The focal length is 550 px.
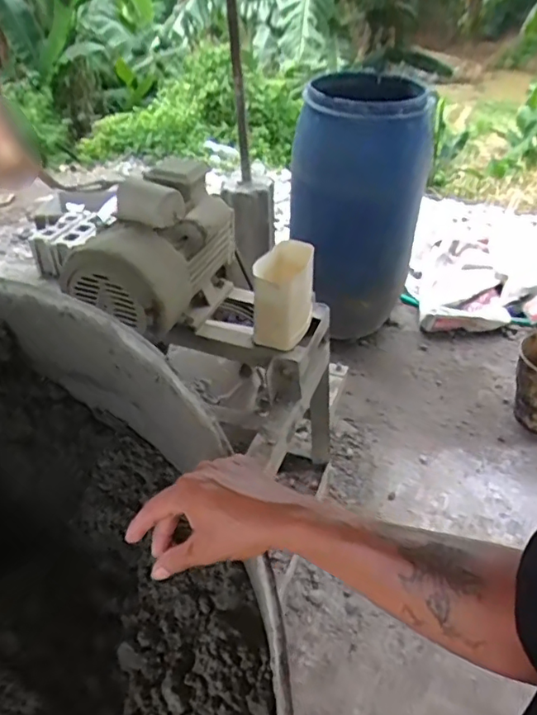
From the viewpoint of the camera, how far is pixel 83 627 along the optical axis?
2.192ft

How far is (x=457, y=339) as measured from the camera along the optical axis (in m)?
2.277

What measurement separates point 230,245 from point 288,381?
37.2 cm

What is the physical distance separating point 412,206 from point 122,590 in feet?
5.531

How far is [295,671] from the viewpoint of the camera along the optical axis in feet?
4.322

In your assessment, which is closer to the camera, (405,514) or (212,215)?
(212,215)

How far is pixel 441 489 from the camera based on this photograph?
5.584 ft

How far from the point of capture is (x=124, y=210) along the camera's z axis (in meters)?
1.173

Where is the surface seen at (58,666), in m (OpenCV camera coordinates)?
(-0.238, 0.350, 0.628)

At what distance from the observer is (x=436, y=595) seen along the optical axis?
38.9cm

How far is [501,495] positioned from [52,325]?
1.414 m

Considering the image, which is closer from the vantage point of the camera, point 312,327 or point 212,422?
point 212,422

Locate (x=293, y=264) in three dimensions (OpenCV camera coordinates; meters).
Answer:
(0.057, -0.209, 1.246)

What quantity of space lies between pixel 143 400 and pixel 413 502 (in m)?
1.177

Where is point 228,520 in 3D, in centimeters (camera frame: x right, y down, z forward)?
(-3.0, 12.3, 41.9)

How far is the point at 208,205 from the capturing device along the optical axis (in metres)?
1.270

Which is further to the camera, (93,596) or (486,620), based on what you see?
(93,596)

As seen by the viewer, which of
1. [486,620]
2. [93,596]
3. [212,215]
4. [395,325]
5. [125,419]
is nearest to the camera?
[486,620]

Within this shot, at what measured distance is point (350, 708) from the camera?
48.74 inches

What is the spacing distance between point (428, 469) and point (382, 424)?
0.755 ft

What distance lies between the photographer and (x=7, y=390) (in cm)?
84.8

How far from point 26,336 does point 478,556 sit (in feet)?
2.350

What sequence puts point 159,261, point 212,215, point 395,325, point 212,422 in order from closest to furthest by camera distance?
point 212,422
point 159,261
point 212,215
point 395,325
